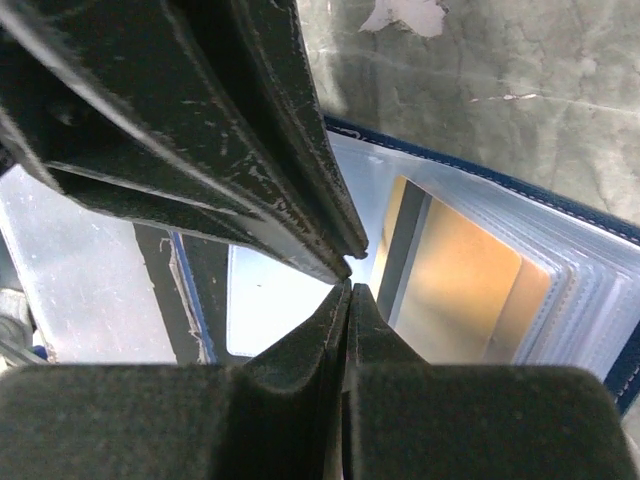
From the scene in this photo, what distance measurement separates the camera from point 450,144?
0.14 m

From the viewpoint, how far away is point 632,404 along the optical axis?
11.3cm

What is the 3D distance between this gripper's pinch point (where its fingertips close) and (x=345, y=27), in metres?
0.10

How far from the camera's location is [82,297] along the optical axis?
1.530 feet

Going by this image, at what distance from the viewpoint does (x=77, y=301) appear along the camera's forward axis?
0.49 meters

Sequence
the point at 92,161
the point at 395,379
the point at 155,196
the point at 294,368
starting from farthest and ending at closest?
the point at 155,196 > the point at 92,161 > the point at 294,368 > the point at 395,379

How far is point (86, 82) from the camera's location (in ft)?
0.21

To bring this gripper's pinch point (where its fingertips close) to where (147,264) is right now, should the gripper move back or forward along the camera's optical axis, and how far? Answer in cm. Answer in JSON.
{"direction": "forward", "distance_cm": 17.8}

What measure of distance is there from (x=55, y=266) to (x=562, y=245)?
0.53 meters

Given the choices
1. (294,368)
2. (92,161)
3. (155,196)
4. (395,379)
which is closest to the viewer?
(395,379)

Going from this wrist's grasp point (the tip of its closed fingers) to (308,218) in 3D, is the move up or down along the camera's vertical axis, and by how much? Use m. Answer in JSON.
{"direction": "up", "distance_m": 0.023}

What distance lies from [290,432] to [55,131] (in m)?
0.08

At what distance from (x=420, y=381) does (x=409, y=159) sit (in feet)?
0.39

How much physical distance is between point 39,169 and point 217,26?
0.180 ft

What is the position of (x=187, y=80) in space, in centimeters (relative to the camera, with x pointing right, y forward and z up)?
(-2.2, 7.7, 2.7)

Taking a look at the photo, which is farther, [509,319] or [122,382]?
[509,319]

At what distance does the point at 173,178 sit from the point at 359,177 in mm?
66

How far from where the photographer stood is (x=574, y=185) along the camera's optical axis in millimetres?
117

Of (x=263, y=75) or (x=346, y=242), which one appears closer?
(x=263, y=75)

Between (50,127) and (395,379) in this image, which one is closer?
(395,379)

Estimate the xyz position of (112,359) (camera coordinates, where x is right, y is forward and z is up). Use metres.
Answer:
(-0.206, 0.459, -0.120)

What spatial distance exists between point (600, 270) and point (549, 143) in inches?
1.64

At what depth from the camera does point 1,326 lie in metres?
0.92

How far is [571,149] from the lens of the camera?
115mm

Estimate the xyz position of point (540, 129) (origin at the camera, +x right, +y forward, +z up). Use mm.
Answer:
(64, 119, 32)

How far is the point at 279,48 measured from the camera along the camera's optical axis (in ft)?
0.30

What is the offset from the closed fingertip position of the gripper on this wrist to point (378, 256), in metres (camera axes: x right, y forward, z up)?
(0.011, 0.008, 0.012)
